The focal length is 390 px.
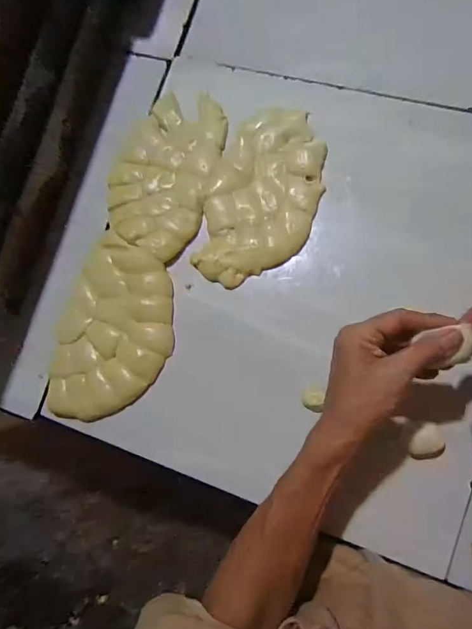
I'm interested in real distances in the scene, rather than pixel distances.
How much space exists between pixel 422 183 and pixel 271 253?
18.0 cm

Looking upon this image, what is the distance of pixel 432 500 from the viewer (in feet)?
1.252

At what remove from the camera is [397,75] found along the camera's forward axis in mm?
671

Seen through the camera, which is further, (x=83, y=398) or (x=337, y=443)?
(x=83, y=398)

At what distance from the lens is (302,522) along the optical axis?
305 millimetres

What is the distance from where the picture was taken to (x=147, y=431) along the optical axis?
1.516 ft

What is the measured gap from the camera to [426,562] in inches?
14.51

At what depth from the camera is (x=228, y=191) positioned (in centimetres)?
48.4

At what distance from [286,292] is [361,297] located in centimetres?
8.7

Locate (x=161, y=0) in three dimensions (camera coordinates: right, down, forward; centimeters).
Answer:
(-10.1, -43.6, 59.6)

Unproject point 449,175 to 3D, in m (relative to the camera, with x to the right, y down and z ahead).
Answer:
(0.225, -0.145, 0.404)

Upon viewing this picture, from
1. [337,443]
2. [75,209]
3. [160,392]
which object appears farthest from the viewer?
[75,209]

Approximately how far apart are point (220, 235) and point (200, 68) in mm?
237

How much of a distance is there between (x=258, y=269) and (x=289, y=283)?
4.0 centimetres

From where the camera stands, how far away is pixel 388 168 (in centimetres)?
43.9

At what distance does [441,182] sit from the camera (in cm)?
40.7

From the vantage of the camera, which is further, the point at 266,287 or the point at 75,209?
the point at 75,209

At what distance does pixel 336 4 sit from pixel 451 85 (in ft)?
0.762

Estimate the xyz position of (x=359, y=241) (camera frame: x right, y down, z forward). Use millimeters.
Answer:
(143, -83, 446)

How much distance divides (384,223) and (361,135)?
10.9 cm

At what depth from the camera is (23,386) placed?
1.681ft

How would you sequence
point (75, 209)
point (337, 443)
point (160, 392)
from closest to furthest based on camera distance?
point (337, 443) < point (160, 392) < point (75, 209)
